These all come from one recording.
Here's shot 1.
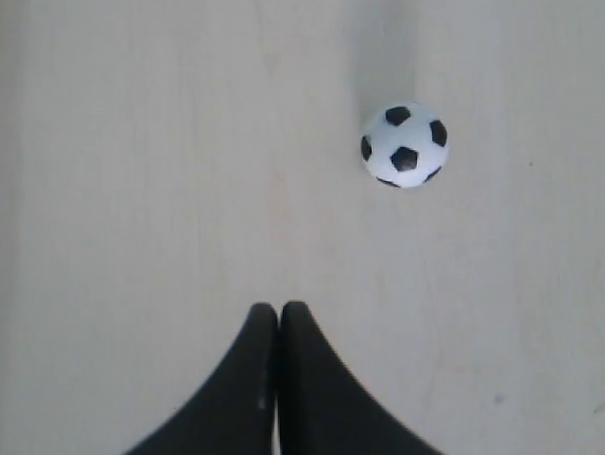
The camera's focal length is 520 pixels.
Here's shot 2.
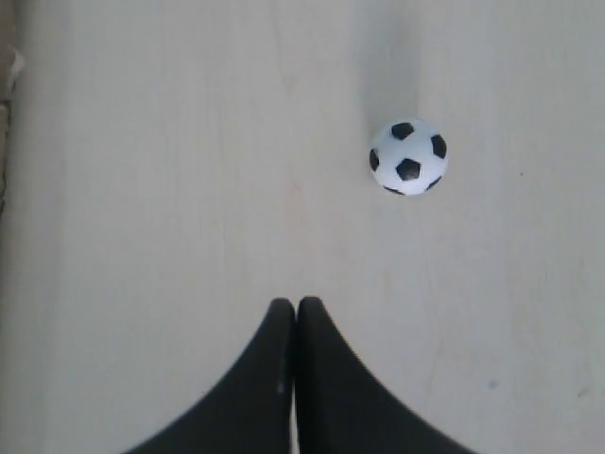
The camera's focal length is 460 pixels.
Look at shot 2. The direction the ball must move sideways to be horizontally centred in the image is left.
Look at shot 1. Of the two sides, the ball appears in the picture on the right.
